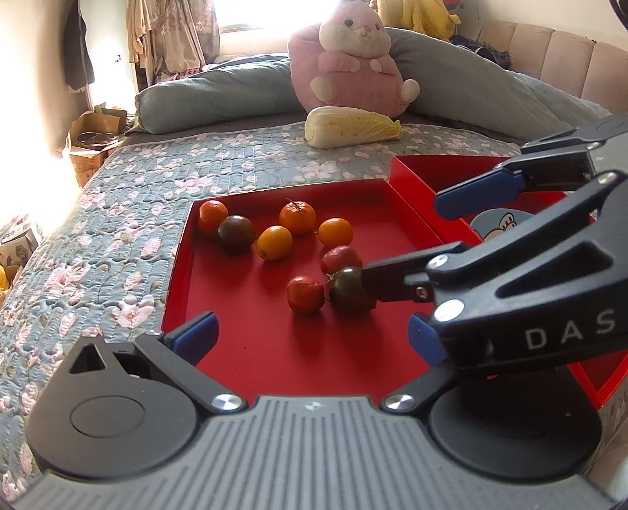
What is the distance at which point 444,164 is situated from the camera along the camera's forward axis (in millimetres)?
351

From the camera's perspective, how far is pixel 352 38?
22.49 inches

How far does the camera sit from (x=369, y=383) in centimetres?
18.6

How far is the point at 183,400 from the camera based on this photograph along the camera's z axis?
0.06 m

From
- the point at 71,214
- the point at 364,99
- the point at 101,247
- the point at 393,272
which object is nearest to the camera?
the point at 393,272

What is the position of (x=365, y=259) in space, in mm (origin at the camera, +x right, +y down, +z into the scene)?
(50, 12, 287)

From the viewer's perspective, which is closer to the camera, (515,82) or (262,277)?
(262,277)

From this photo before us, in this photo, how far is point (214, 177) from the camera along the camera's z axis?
1.461 ft

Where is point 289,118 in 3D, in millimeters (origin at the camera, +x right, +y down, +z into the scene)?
(-69, -343, 728)

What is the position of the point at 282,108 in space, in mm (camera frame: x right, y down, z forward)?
(-91, -386, 754)

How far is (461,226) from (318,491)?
238 millimetres

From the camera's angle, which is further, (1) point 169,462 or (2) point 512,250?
(2) point 512,250

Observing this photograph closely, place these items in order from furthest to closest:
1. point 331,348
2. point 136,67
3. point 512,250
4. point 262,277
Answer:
point 136,67
point 262,277
point 331,348
point 512,250

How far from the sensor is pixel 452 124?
0.76 meters

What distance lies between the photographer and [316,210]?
35.6 centimetres

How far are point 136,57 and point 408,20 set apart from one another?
178.0 cm

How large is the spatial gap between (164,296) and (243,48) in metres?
2.35

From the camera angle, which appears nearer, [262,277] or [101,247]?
[262,277]

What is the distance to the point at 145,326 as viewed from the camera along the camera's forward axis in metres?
0.22

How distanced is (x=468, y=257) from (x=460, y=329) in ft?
0.08

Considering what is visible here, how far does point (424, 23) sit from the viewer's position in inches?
52.53

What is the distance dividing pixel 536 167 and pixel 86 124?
2260 millimetres

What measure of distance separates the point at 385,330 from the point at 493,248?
0.539ft
